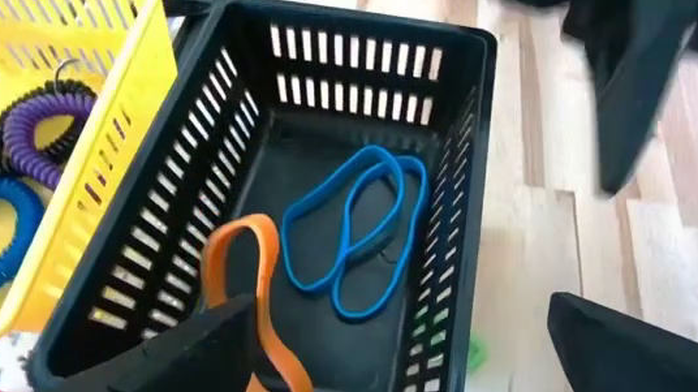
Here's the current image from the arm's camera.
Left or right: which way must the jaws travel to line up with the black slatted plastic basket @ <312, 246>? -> left
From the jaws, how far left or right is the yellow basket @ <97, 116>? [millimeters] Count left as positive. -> 103
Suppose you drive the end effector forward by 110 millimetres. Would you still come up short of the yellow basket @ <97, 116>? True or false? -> False.
